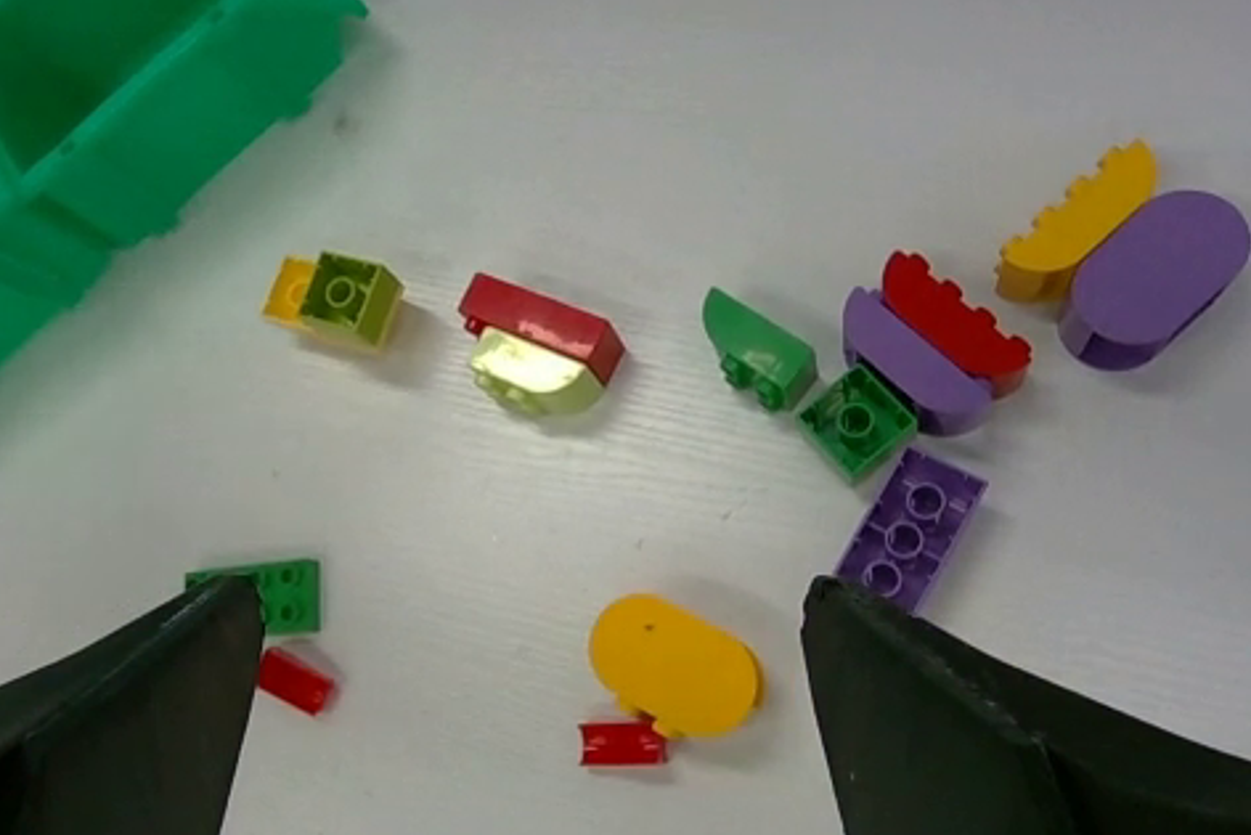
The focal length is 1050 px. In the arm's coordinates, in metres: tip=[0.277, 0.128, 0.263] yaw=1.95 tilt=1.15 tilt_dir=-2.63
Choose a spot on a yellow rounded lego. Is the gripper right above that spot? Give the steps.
Yellow rounded lego: at (674, 669)
Spot straight below the gripper: (731, 684)
Error right in the image ≈ -0.019 m
Error up in the image ≈ 0.006 m
Image right, in the arm's axes = (cos(yaw), sin(yaw)) = (cos(1.95), sin(1.95)) = (-0.370, 0.929)
Image up, in the arm's axes = (-sin(yaw), cos(yaw)) = (-0.929, -0.370)
Move = error right · image right + error up · image up = -0.019 · (-0.370, 0.929) + 0.006 · (-0.929, -0.370) = (0.001, -0.020) m
Goal = tip + move = (0.277, 0.128) + (0.001, -0.020) = (0.278, 0.108) m
Distance to move = √(0.001² + (-0.020)²) = 0.02002 m
Lined up (within 0.02 m)? 0.02002 ≥ 0.02, so no
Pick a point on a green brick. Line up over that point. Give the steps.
Green brick: at (857, 422)
Spot straight below the gripper: (731, 684)
Error right in the image ≈ 0.051 m
Error up in the image ≈ 0.097 m
Image right, in the arm's axes = (cos(yaw), sin(yaw)) = (cos(1.95), sin(1.95)) = (-0.370, 0.929)
Image up, in the arm's axes = (-sin(yaw), cos(yaw)) = (-0.929, -0.370)
Move = error right · image right + error up · image up = 0.051 · (-0.370, 0.929) + 0.097 · (-0.929, -0.370) = (-0.109, 0.011) m
Goal = tip + move = (0.277, 0.128) + (-0.109, 0.011) = (0.168, 0.139) m
Distance to move = √((-0.109)² + 0.011²) = 0.110 m
Lined up before the move (within 0.02 m)? 0.110 ≥ 0.02, so no
